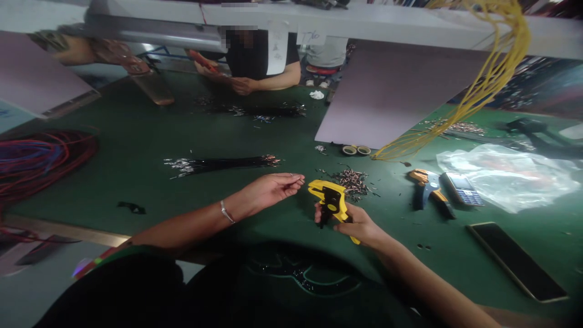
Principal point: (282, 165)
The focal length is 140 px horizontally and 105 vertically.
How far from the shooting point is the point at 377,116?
37.9 cm

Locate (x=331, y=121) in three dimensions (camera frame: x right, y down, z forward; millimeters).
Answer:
(142, -172, 421)

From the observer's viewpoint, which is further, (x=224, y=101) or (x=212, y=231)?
(x=224, y=101)

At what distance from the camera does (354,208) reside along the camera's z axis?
0.907 feet

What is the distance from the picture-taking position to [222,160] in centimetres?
44.2

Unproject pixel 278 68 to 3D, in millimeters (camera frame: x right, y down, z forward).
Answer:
(-6, -181, 203)

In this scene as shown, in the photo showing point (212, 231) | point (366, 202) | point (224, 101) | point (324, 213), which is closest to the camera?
point (212, 231)

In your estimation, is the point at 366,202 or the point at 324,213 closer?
the point at 324,213

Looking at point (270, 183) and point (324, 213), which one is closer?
point (270, 183)

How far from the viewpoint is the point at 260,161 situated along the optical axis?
0.442 m

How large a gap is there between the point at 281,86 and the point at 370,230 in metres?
0.808

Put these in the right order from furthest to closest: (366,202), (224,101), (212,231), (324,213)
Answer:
1. (224,101)
2. (366,202)
3. (324,213)
4. (212,231)

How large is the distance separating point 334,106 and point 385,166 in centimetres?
29.4

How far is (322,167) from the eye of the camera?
0.442m

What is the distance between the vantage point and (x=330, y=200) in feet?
0.847

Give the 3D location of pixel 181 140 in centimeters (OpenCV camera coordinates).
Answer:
(-34.7, -11.4, 49.5)

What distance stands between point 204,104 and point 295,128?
411mm

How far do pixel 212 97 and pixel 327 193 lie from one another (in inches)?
28.56

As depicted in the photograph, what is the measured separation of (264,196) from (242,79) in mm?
643

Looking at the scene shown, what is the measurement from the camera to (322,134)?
479 mm

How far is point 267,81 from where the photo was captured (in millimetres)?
666

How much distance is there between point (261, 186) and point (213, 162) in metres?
0.244

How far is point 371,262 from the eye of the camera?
0.305m
